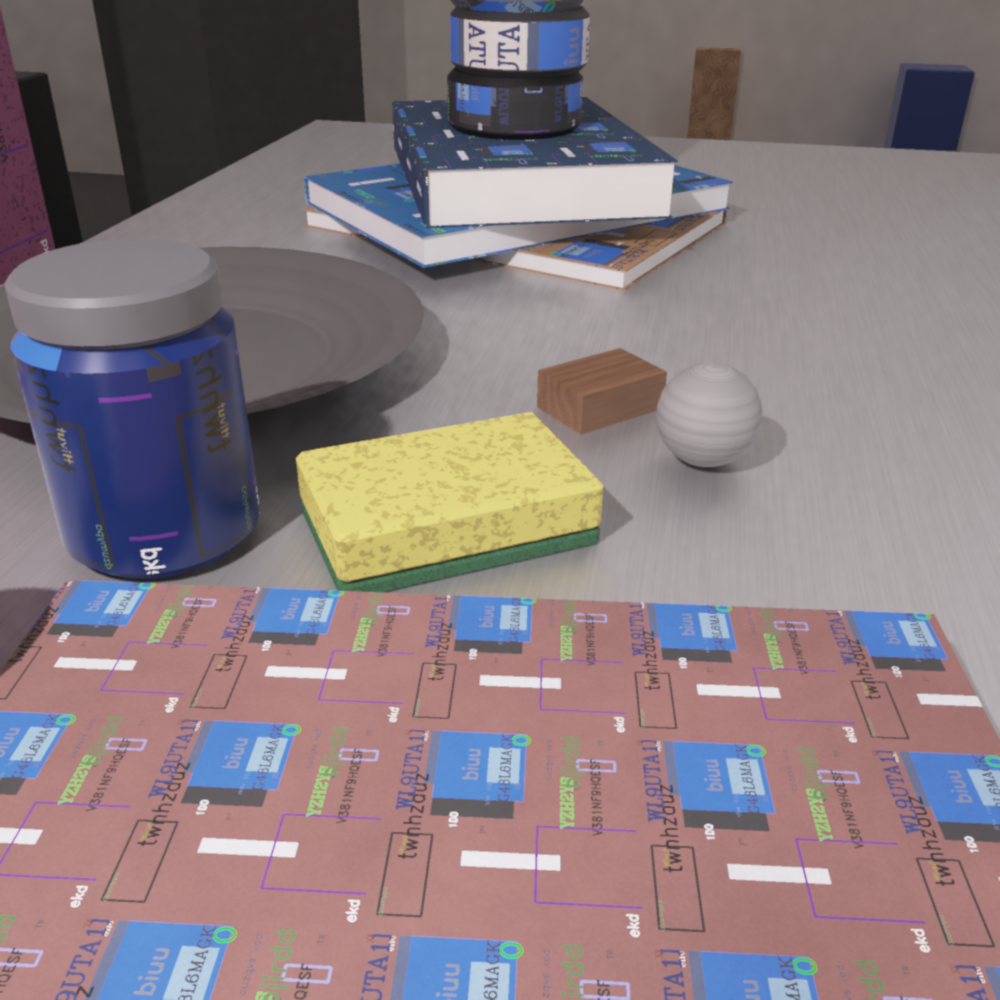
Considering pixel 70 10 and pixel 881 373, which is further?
pixel 70 10

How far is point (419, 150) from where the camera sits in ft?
1.90

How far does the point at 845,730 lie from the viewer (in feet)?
0.78

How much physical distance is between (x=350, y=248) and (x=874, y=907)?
51.7cm

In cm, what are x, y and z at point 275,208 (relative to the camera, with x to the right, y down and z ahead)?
(-15.8, -20.5, 70.1)

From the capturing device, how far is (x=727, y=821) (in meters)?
0.21

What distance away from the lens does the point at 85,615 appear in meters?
0.27

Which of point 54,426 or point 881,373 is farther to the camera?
point 881,373

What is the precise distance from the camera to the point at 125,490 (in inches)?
11.70

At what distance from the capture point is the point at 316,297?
0.52 metres

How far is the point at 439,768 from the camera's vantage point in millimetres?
227

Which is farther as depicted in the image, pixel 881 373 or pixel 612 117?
pixel 612 117

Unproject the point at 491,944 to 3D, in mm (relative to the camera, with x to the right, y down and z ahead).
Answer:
(-2, 84, 189)

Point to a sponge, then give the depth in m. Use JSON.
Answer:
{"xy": [446, 502], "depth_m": 0.316}

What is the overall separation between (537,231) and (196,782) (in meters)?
0.44

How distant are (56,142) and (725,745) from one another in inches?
83.91

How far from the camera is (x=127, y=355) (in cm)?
28.0

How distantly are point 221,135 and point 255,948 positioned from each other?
64.64 inches
